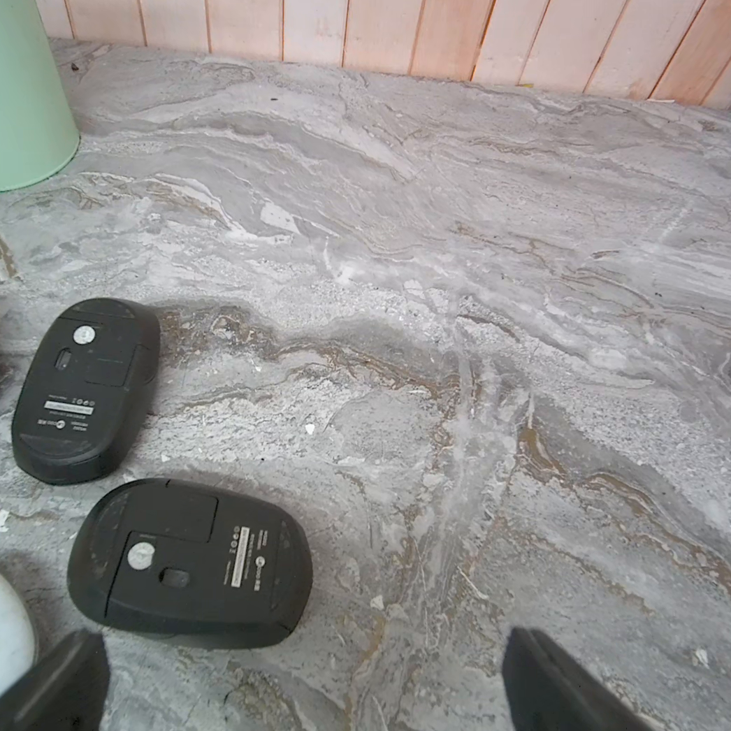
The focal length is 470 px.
> Is the oval black mouse at (190,561) beyond where the jaws end up after a 200 mm advance along their pointing direction? True or false?
false
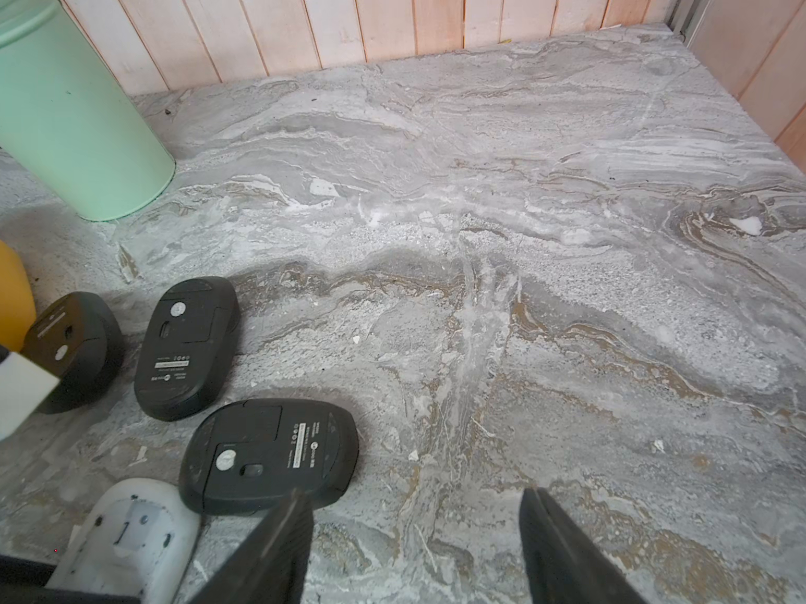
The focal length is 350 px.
> Is the black mouse beyond where the jaws end up after a 100 mm advance along their pointing direction? True or false?
false
